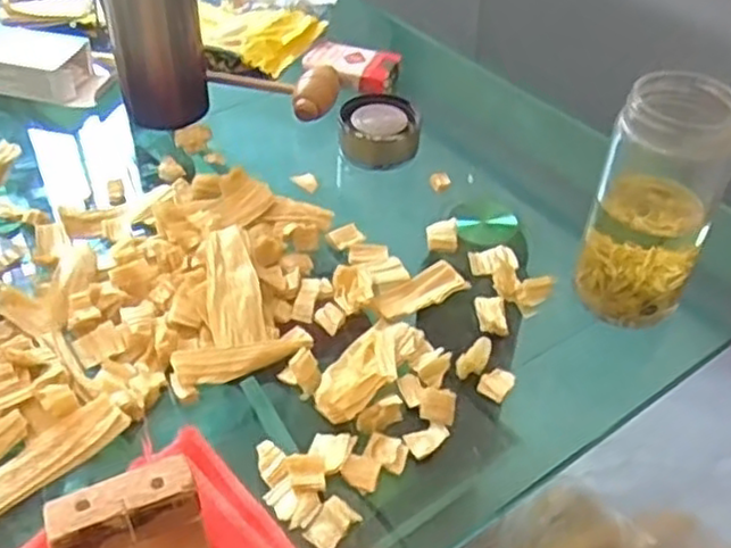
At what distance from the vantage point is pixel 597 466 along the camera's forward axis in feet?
3.06

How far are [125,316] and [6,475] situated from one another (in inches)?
4.54

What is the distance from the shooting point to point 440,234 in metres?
0.56

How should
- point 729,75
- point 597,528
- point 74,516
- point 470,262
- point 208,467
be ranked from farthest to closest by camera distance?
point 729,75 > point 597,528 > point 470,262 > point 208,467 > point 74,516

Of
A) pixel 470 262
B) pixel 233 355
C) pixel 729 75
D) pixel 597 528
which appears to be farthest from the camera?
pixel 729 75

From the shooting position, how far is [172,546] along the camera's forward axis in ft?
1.16

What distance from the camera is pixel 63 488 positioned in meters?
0.42

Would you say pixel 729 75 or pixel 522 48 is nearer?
pixel 729 75

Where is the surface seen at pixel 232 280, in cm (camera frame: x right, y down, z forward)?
(-8.6, 0.4, 49.3)

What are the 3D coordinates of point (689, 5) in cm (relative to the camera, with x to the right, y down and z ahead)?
(38.8, -32.2, 92.2)

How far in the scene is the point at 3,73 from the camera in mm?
694

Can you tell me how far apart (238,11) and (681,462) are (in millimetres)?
738

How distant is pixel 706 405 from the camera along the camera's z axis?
1005 millimetres

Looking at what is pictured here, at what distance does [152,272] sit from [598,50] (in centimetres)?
72.4

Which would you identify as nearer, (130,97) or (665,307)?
(665,307)

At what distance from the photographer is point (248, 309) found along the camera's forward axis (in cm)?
48.3

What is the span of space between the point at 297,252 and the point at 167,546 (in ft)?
0.79

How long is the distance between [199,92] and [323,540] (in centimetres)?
42.7

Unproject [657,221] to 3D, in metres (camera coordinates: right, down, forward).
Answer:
(0.185, -0.033, 0.488)

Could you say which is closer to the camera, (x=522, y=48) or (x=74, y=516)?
(x=74, y=516)

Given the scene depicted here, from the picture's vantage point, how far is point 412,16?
1335 millimetres

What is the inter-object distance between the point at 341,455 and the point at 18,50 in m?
0.52

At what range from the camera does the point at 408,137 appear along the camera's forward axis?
625mm
